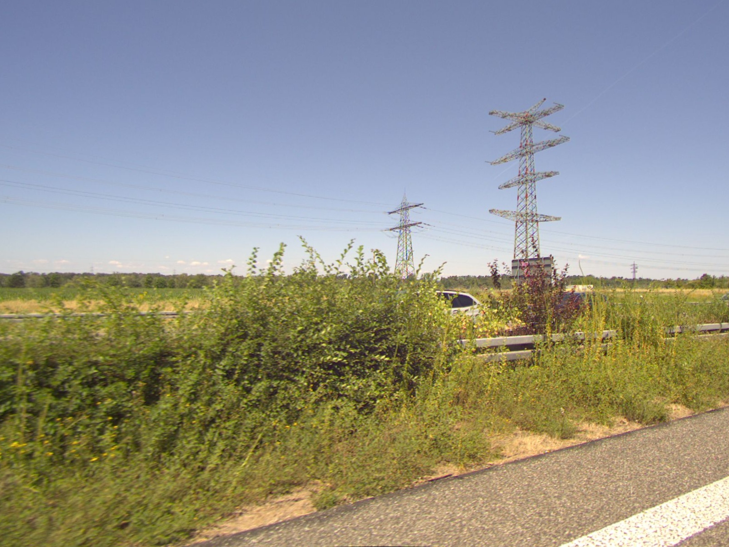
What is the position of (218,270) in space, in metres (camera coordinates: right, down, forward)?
(-1.39, -0.02, 4.37)

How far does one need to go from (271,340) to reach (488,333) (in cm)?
279

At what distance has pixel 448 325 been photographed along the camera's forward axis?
5.37 m

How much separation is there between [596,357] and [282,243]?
173 inches

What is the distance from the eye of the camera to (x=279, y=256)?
4174 mm

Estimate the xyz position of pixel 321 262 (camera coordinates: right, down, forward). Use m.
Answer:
(-0.42, -0.10, 4.46)

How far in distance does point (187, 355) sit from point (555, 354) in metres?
4.23

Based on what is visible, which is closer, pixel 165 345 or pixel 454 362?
pixel 165 345

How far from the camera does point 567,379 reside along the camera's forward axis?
551 centimetres

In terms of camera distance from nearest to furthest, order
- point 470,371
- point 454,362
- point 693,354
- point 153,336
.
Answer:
point 153,336 < point 470,371 < point 454,362 < point 693,354

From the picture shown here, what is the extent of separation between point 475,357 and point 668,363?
10.3ft

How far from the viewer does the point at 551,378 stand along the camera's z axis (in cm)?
562

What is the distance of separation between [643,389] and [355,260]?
3.48 m

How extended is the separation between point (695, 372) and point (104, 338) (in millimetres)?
6932

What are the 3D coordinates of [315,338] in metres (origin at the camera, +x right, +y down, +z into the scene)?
(-0.45, 0.58, 4.17)

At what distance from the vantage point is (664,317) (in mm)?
7750

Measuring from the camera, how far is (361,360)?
4.70 meters

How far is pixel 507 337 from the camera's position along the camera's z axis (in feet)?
19.1

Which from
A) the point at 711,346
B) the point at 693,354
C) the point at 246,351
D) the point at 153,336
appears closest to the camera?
the point at 153,336

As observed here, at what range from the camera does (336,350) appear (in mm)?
4287

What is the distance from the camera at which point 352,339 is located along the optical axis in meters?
4.47

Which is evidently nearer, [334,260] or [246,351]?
[246,351]
